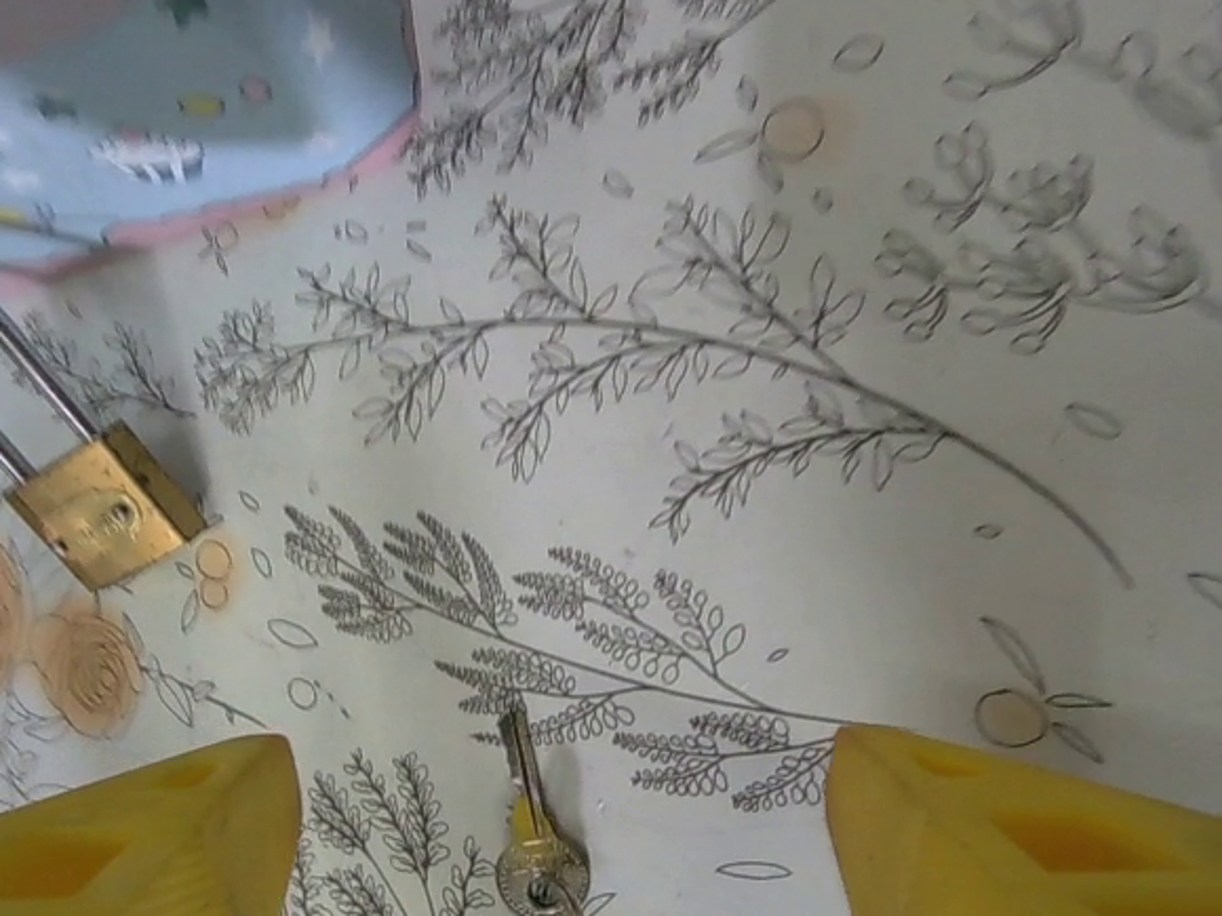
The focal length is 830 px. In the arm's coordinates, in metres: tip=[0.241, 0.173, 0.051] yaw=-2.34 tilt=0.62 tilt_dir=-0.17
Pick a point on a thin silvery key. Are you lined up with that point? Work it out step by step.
Thin silvery key: pixel (531, 818)
Spot straight below the gripper: (656, 697)
Error right in the image ≈ -0.022 m
Error up in the image ≈ -0.021 m
Image right, in the arm's axes = (cos(yaw), sin(yaw)) = (cos(-2.34), sin(-2.34)) = (-0.696, -0.718)
Image up, in the arm's axes = (-sin(yaw), cos(yaw)) = (0.718, -0.696)
Move = error right × image right + error up × image up = -0.022 × (-0.696, -0.718) + (-0.021) × (0.718, -0.696) = (0.000, 0.030) m
Target = tip + move = (0.241, 0.173) + (0.000, 0.030) = (0.241, 0.203) m
Length of the move = √(0.000² + 0.030²) = 0.030 m
Lined up (within 0.02 m)? 0.030 ≥ 0.02, so no
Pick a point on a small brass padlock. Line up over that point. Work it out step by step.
Small brass padlock: pixel (102, 506)
Spot straight below the gripper: (656, 697)
Error right in the image ≈ -0.098 m
Error up in the image ≈ 0.032 m
Image right, in the arm's axes = (cos(yaw), sin(yaw)) = (cos(-2.34), sin(-2.34)) = (-0.696, -0.718)
Image up, in the arm's axes = (-sin(yaw), cos(yaw)) = (0.718, -0.696)
Move = error right × image right + error up × image up = -0.098 × (-0.696, -0.718) + 0.032 × (0.718, -0.696) = (0.091, 0.048) m
Target = tip + move = (0.241, 0.173) + (0.091, 0.048) = (0.332, 0.221) m
Length of the move = √(0.091² + 0.048²) = 0.103 m
Lined up before moving (within 0.02 m)? 0.103 ≥ 0.02, so no
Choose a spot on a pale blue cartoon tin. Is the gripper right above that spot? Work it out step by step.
Pale blue cartoon tin: pixel (150, 81)
Spot straight below the gripper: (656, 697)
Error right in the image ≈ -0.056 m
Error up in the image ≈ 0.089 m
Image right, in the arm's axes = (cos(yaw), sin(yaw)) = (cos(-2.34), sin(-2.34)) = (-0.696, -0.718)
Image up, in the arm's axes = (-sin(yaw), cos(yaw)) = (0.718, -0.696)
Move = error right × image right + error up × image up = -0.056 × (-0.696, -0.718) + 0.089 × (0.718, -0.696) = (0.103, -0.022) m
Target = tip + move = (0.241, 0.173) + (0.103, -0.022) = (0.344, 0.151) m
Length of the move = √(0.103² + (-0.022)²) = 0.105 m
Lined up (within 0.02 m)? 0.105 ≥ 0.02, so no
